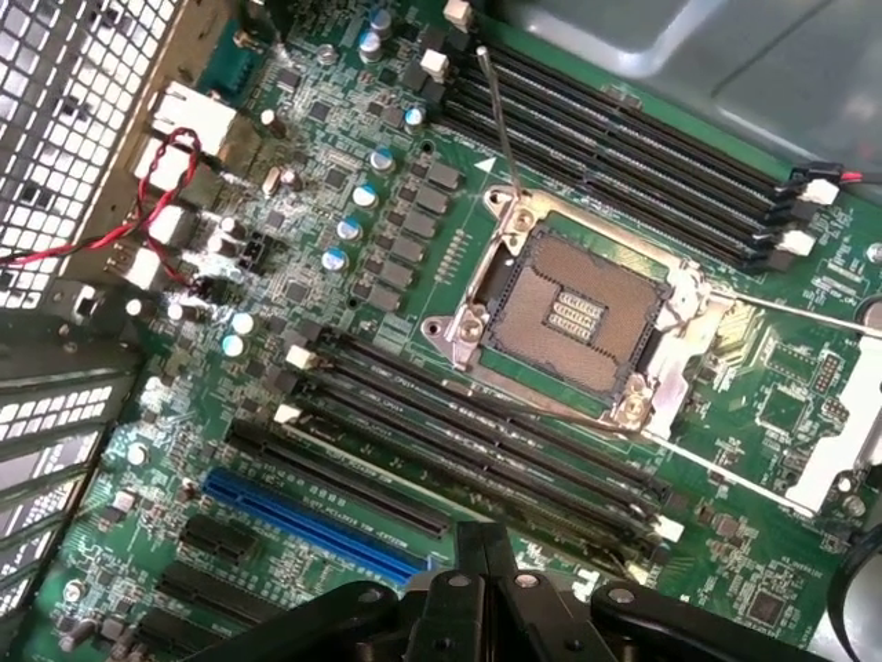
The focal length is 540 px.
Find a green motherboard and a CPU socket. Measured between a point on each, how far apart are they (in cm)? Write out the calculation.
Green motherboard: at (754, 562), depth ≈ 21.4 cm
CPU socket: at (616, 331), depth ≈ 21.0 cm
Difference across the image ≈ 10.8 cm
Depth difference = 21.4 - 21.0 = 0.4 cm
Total distance = sqrt(difference across the image^2 + depth difference^2) = sqrt(10.8^2 + 0.4^2) = 10.8 cm
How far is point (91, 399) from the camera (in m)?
0.19
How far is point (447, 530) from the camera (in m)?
0.21
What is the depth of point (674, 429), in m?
0.21
